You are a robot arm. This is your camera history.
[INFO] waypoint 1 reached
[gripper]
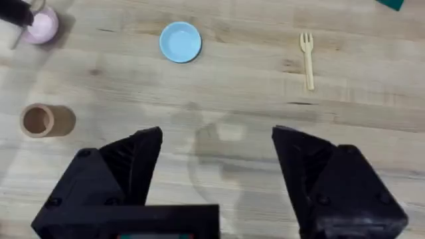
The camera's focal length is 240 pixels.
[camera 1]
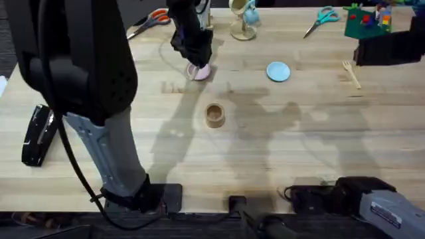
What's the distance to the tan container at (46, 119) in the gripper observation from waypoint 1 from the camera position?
440mm

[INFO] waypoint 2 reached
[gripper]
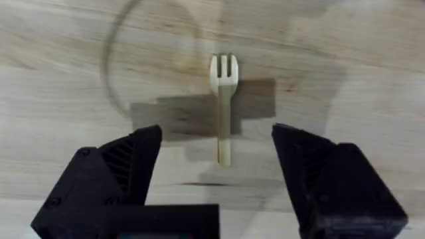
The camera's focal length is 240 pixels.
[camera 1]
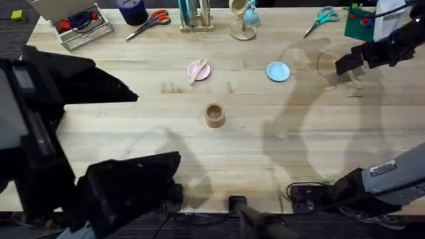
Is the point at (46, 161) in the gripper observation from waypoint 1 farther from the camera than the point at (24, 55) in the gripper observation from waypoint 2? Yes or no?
yes

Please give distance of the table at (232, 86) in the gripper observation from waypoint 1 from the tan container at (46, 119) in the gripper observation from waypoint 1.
347mm

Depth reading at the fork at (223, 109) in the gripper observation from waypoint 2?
227mm

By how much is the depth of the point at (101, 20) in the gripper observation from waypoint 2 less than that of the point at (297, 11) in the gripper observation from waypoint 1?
291mm

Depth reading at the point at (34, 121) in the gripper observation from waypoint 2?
219mm

